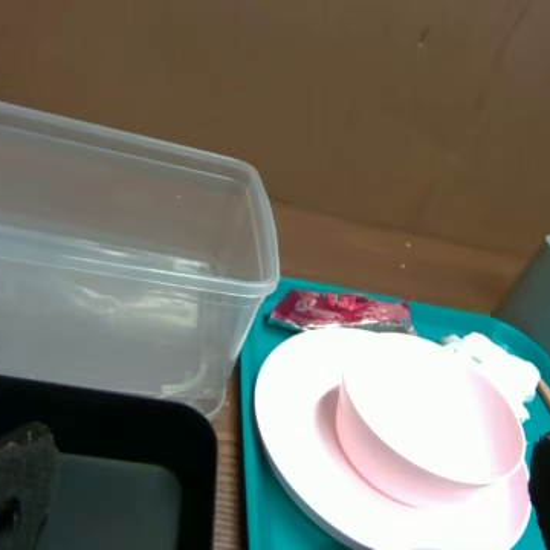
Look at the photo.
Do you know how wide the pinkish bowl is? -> about 11.0 cm
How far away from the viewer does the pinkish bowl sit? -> about 34.5 cm
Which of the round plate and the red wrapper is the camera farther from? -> the red wrapper
